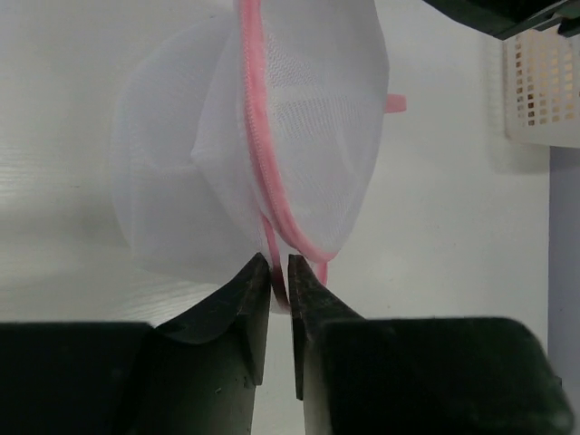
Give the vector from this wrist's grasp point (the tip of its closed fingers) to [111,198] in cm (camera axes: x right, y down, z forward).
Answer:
(-9.1, -2.9, 3.9)

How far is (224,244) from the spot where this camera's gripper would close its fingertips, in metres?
0.08

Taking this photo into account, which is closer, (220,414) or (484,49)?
(220,414)

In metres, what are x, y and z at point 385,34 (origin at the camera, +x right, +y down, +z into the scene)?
(0.083, -0.168, 0.314)

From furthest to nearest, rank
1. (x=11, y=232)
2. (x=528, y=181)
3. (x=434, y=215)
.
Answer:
(x=528, y=181), (x=434, y=215), (x=11, y=232)

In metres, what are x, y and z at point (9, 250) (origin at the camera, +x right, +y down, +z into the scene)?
(-0.132, 0.013, 0.164)

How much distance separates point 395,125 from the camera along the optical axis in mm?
326

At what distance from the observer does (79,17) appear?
0.581 ft

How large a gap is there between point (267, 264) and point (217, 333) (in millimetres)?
69

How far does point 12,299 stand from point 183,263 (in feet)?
0.27

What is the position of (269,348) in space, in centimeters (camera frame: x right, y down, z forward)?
(-1.6, 9.0, 25.3)

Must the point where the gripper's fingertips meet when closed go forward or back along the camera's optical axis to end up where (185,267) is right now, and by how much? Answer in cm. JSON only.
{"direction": "forward", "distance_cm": 6.2}

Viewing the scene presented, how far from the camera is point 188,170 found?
20.5 centimetres

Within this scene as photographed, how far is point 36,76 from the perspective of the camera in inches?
6.59

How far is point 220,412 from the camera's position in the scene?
67mm

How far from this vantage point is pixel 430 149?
1.185 ft

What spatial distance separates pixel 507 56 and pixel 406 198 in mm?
260

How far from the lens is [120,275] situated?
0.19 m

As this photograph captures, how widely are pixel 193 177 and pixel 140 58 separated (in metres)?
0.07

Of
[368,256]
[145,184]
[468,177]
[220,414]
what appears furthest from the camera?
[468,177]

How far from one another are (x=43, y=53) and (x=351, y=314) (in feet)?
0.62

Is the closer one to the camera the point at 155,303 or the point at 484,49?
the point at 155,303

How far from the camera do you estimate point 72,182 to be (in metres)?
0.18

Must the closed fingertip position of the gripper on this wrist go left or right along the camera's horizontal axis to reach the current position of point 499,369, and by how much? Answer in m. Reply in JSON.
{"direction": "right", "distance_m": 0.025}

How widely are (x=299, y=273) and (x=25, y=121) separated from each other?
0.15 m

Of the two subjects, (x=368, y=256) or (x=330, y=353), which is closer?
(x=330, y=353)

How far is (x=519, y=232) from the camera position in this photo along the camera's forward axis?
1.638 ft
